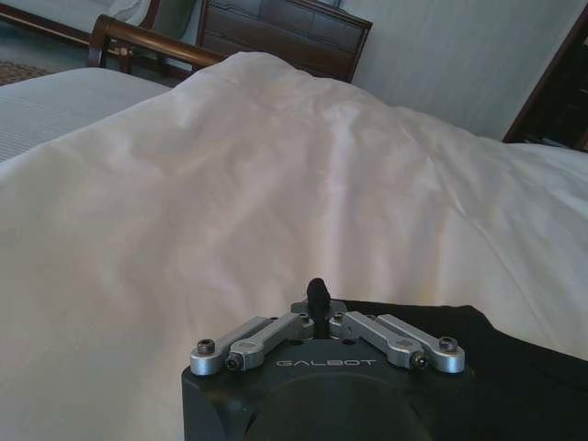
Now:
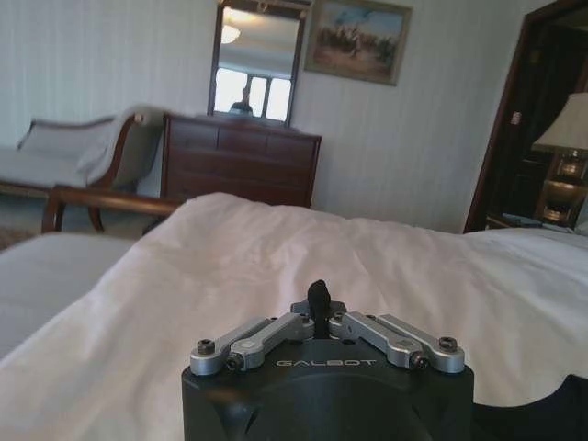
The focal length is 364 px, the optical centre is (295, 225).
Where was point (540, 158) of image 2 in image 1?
out of view
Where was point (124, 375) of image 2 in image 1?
[213, 147]
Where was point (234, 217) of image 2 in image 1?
[284, 76]
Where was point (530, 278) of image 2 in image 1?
[564, 182]
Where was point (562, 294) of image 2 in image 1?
out of view
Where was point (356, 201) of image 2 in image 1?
[390, 105]
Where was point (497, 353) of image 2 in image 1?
[527, 217]
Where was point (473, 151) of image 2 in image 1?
[530, 70]
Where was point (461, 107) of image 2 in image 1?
[533, 15]
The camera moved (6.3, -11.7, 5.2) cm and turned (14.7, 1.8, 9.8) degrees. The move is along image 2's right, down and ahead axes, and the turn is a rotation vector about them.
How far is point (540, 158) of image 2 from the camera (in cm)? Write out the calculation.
Match in image 1: out of view, so can't triangulate
Estimated depth ≈ 308.2 cm
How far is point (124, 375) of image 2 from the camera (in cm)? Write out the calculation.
Match in image 1: (213, 147)
Lens distortion: small
Without the rotation = (213, 147) rotated by (-14.7, -1.8, -9.8) degrees = (198, 257)
Shift in y = 257 - 375 = -118 px
Pixels from centre = 257 - 225 = 32 px
Depth = (focal length × move down - pixels from centre × move ahead) / shift = (364 × (-11.7) - 32 × 5.2) / (-118) = (-4258.8 - 166.4) / (-118) = -4425.2 / (-118) = 37.5 cm
